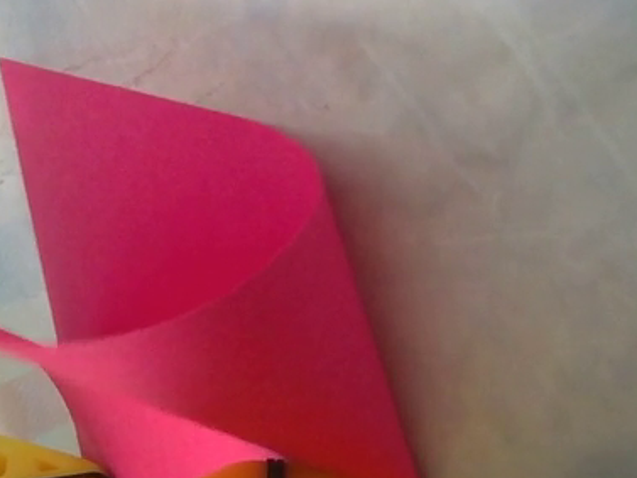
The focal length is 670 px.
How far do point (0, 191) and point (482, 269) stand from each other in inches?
4.53

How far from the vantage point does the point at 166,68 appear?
3.40 inches

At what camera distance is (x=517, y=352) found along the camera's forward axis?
6.4 centimetres

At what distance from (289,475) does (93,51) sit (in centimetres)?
6.6

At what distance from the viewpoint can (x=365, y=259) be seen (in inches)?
2.90

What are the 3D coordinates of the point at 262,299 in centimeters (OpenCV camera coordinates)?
(-0.7, 0.7, 8.1)

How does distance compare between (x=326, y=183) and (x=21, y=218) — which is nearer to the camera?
(x=326, y=183)

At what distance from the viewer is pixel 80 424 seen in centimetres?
14.8

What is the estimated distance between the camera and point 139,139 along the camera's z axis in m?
0.09

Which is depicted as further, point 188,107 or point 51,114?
point 51,114

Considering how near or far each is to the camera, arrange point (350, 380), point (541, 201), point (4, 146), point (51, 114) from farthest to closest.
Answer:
point (4, 146) > point (51, 114) > point (350, 380) > point (541, 201)

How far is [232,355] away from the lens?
8.7cm

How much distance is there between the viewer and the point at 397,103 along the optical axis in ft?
0.21

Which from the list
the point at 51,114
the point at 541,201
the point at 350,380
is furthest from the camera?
the point at 51,114

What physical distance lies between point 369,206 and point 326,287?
0.01 m

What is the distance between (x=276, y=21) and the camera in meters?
0.07

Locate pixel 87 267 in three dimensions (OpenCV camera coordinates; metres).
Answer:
(-0.043, 0.005, 0.119)

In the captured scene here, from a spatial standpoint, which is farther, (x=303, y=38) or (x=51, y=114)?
(x=51, y=114)

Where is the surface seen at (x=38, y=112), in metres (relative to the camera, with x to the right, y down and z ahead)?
(-0.049, -0.022, 0.112)

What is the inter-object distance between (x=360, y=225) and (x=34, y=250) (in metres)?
0.09

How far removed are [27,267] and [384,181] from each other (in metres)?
0.10

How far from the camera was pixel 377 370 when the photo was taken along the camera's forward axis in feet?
0.25

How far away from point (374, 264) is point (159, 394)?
51 mm
